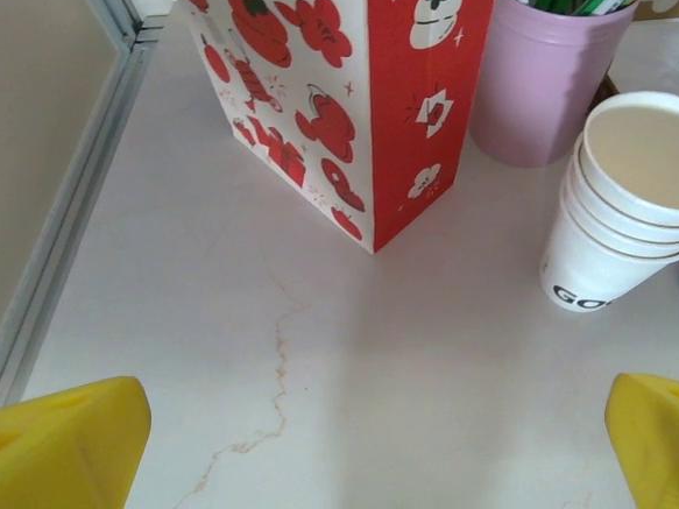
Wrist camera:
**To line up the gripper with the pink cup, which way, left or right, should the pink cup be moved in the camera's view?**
Left.

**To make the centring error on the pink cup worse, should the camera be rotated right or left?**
Left.

